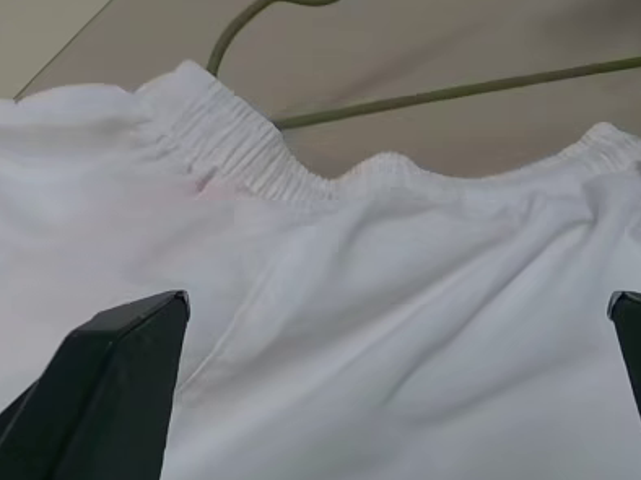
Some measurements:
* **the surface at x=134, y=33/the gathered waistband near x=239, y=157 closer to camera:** The gathered waistband near x=239, y=157.
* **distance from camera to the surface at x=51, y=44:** 37.8 cm.
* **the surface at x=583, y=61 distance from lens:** 34.1 cm.
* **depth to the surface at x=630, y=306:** 9.6 cm.
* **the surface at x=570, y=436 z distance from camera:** 17.7 cm.
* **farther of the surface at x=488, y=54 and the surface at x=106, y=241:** The surface at x=488, y=54.
